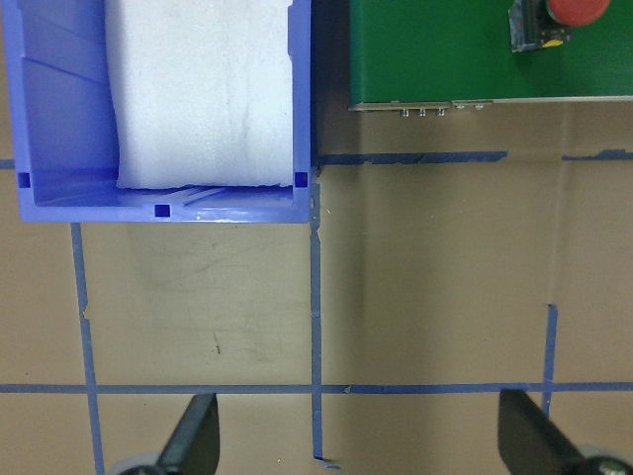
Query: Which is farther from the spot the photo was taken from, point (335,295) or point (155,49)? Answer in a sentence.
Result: Between point (335,295) and point (155,49), the one lying at greater depth is point (335,295).
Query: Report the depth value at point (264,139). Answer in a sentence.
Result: Point (264,139) is at a depth of 16.1 in.
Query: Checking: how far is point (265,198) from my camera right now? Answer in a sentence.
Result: From where the picture was taken, point (265,198) is about 14.2 in away.
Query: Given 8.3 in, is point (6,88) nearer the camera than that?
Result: No
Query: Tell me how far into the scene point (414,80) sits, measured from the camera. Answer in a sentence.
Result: Point (414,80) lies at roughly 14.1 in from the camera.
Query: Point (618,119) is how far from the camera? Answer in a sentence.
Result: The picture puts point (618,119) at a depth of 16.9 in.
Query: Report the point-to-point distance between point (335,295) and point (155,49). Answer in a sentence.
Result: The direct distance between point (335,295) and point (155,49) works out to 11.1 in.
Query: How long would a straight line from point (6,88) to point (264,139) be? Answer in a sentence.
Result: The distance from point (6,88) to point (264,139) is 10.2 in.
